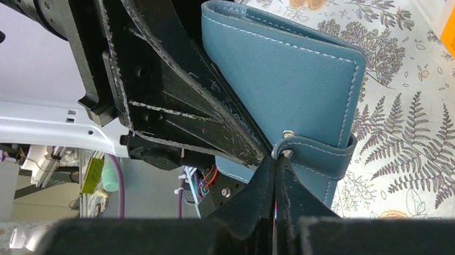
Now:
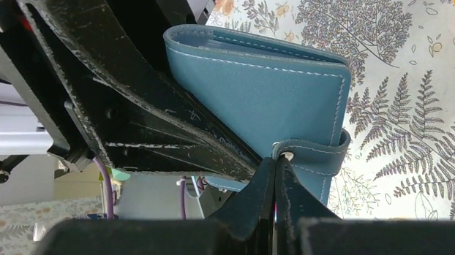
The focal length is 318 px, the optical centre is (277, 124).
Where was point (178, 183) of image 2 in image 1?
[176, 192]
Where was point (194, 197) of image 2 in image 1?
[192, 204]
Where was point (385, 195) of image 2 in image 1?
[380, 192]
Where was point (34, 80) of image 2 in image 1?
moved
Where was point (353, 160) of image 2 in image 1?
[353, 164]
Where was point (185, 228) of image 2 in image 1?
on the gripper
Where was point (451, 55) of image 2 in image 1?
[436, 80]
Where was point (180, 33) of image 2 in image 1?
moved
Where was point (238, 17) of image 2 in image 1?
hidden
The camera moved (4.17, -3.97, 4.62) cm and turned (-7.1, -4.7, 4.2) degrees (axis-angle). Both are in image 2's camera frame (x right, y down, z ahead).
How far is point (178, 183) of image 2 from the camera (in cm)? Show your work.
Same point in image 1: (176, 192)
Lens distortion: small
With the camera's turn undone = (176, 192) rotated by (7.1, 4.7, -4.2) degrees = (209, 157)
Shift in x = 209 - 178 = 31 px
Pixels from centre = 209 - 277 = -68 px
Depth = (focal length * move right - pixels from centre * move ahead) / shift = (318 * 4.17 - (-68) * 4.62) / 31 = (1326.06 - (-314.16)) / 31 = 1640.22 / 31 = 52.9 cm
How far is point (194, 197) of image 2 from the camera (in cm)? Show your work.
Same point in image 1: (192, 204)
Lens distortion: small
With the camera's turn undone = (192, 204) rotated by (7.1, 4.7, -4.2) degrees = (225, 167)
Shift in x = 225 - 194 = 31 px
Pixels from centre = 225 - 277 = -52 px
Depth = (focal length * move right - pixels from centre * move ahead) / shift = (318 * 4.17 - (-52) * 4.62) / 31 = (1326.06 - (-240.24)) / 31 = 1566.3 / 31 = 50.5 cm
